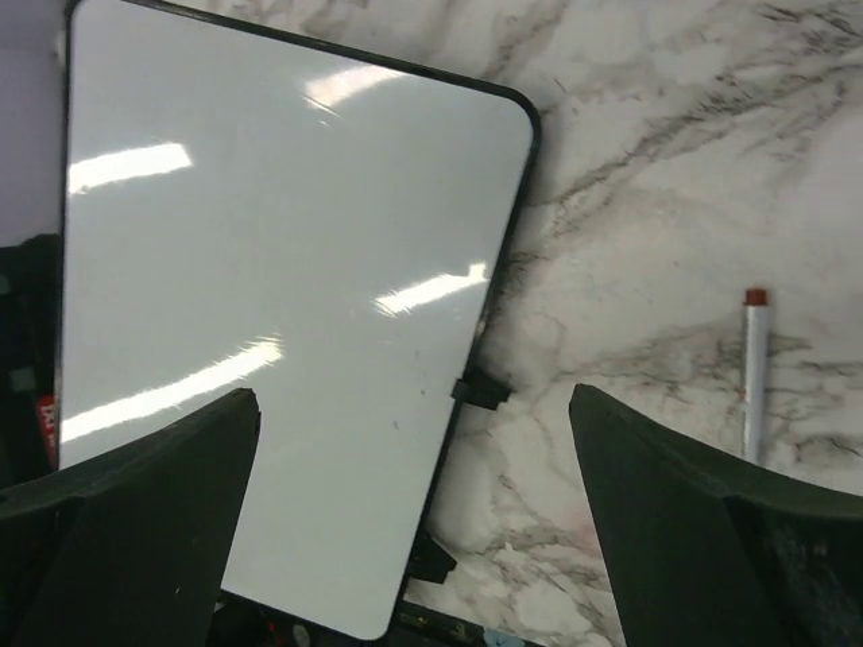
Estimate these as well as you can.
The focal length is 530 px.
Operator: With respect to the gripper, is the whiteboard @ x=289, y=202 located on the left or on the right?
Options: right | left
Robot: left
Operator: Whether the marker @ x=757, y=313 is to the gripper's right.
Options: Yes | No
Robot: Yes
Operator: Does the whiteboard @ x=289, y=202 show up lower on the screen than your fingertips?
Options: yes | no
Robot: no
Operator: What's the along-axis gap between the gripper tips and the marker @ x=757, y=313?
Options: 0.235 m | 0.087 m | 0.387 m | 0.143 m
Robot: 0.087 m
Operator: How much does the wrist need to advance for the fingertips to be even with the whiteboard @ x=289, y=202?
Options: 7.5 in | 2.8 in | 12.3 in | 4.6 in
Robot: 7.5 in
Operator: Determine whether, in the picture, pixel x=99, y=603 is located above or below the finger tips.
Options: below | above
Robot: below
